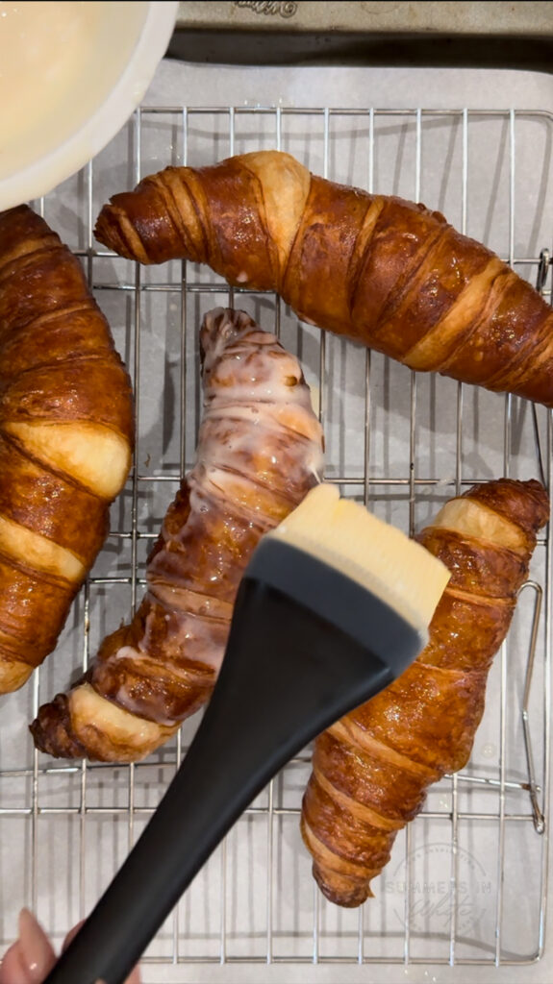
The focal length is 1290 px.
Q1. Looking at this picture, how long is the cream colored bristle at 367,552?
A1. 4.3 cm.

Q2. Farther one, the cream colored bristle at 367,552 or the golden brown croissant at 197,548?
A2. The golden brown croissant.

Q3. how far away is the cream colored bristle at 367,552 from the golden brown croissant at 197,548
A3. 8.0 cm.

